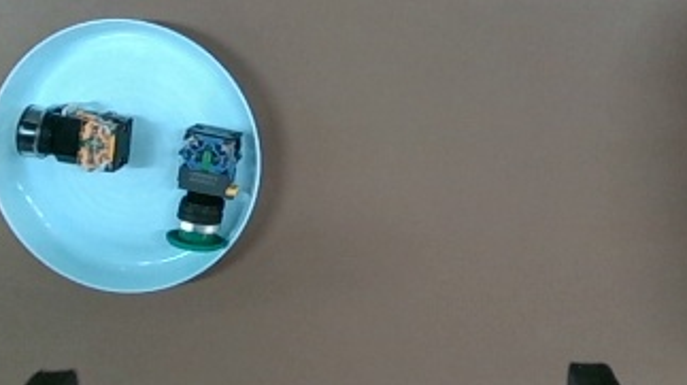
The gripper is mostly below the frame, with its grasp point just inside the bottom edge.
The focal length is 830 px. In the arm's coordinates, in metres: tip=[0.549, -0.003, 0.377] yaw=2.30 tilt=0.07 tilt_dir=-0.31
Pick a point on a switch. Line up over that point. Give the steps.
Switch: pixel (73, 137)
Where the gripper would land: (402, 92)
Error right in the picture ~ -0.211 m
Error up in the picture ~ -0.023 m
Picture right, in the arm's axes = (cos(yaw), sin(yaw)) = (cos(2.30), sin(2.30)) = (-0.666, 0.746)
Picture up, in the arm's axes = (-sin(yaw), cos(yaw)) = (-0.746, -0.666)
Move = error right * picture right + error up * picture up = -0.211 * (-0.666, 0.746) + (-0.023) * (-0.746, -0.666) = (0.158, -0.142) m
Target = tip + move = (0.549, -0.003) + (0.158, -0.142) = (0.707, -0.145) m
Distance to move = sqrt(0.158**2 + (-0.142)**2) = 0.212 m
Lined up before moving (within 0.02 m)? 0.212 >= 0.02, so no
